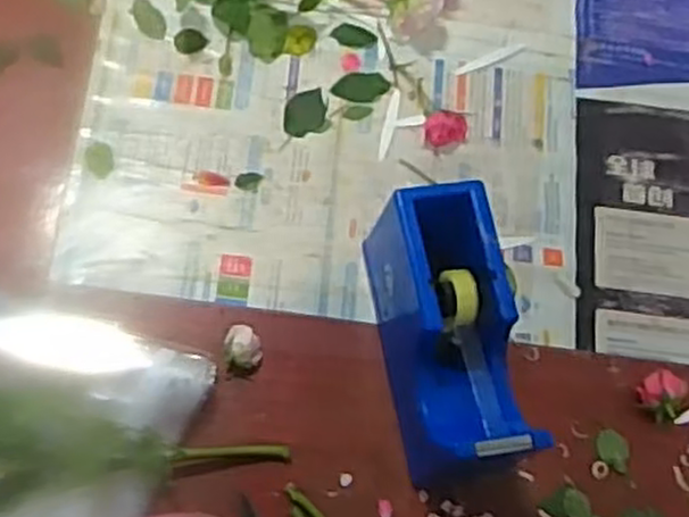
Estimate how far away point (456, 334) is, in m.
0.567
